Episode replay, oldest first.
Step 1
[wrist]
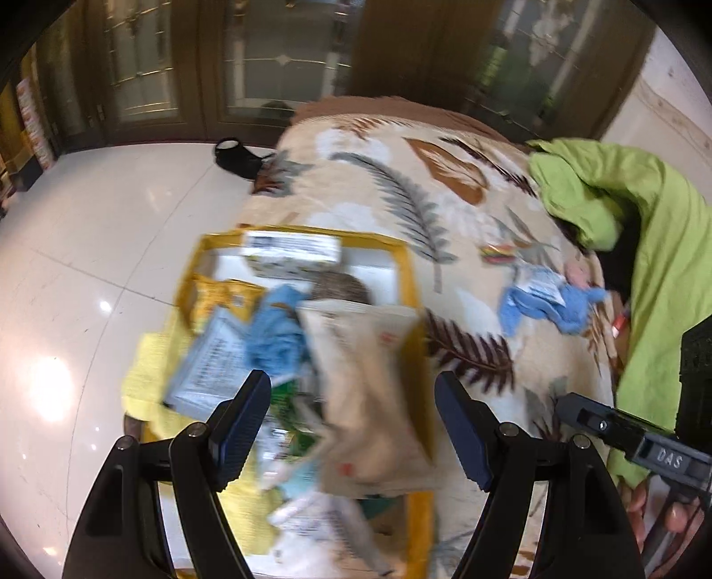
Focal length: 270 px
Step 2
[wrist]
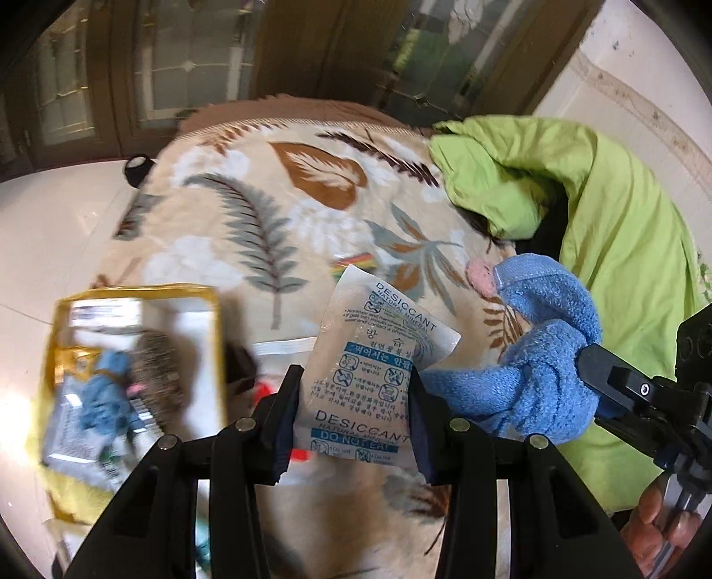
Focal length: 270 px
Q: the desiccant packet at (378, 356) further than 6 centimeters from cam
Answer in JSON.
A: {"answer": true}
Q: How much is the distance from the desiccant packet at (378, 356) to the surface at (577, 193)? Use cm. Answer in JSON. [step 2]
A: {"answer_cm": 35.0}
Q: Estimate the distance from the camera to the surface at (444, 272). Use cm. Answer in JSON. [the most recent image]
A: {"answer_cm": 33.5}
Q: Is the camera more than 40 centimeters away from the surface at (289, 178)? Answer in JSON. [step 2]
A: {"answer": false}
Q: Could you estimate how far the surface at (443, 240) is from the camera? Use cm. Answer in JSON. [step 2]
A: {"answer_cm": 36.0}
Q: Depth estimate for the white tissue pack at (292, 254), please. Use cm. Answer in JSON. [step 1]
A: {"answer_cm": 19.1}
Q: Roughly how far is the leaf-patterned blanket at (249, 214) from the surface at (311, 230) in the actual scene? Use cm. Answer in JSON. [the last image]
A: {"answer_cm": 7.3}
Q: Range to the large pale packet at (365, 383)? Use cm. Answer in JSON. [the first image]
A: {"answer_cm": 14.2}
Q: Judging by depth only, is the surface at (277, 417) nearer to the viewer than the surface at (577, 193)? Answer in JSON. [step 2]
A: {"answer": true}
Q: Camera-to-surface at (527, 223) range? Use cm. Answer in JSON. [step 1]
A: {"answer_cm": 36.4}
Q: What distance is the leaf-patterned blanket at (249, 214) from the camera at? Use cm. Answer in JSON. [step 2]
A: {"answer_cm": 27.9}
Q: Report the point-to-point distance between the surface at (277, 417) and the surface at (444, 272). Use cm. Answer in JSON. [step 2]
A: {"answer_cm": 30.1}
